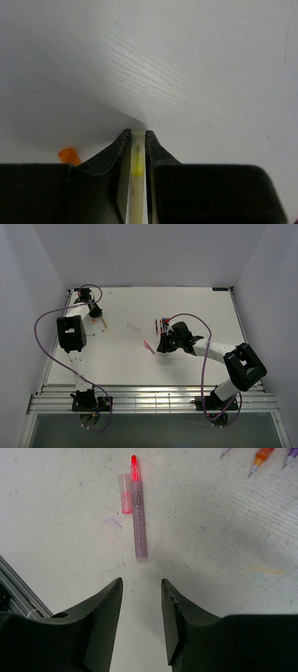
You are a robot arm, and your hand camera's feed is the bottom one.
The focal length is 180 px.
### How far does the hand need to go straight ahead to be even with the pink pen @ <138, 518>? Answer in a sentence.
The along-axis distance from the fingertips to the pink pen @ <138, 518> works out to 6.8 centimetres.

